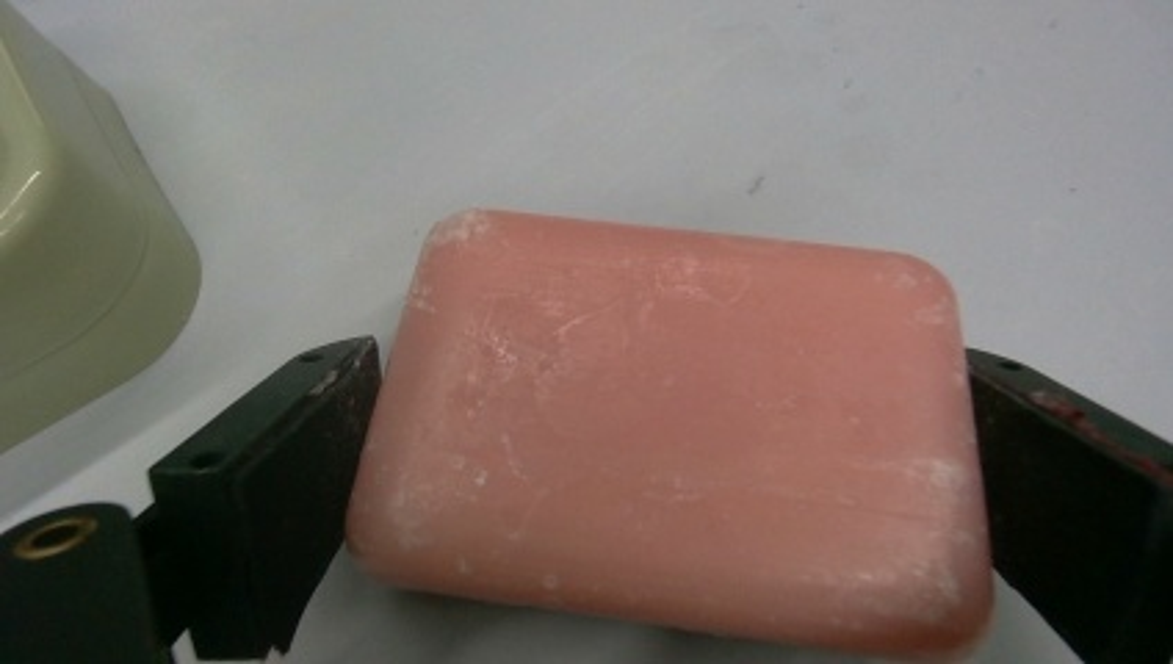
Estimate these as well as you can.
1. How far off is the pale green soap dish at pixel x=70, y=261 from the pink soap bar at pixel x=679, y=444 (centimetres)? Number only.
9.3
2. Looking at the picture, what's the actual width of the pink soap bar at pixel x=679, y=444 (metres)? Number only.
0.046
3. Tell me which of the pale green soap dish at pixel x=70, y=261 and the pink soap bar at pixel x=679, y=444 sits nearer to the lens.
pink soap bar
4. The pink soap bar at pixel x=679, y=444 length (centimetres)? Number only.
6.9
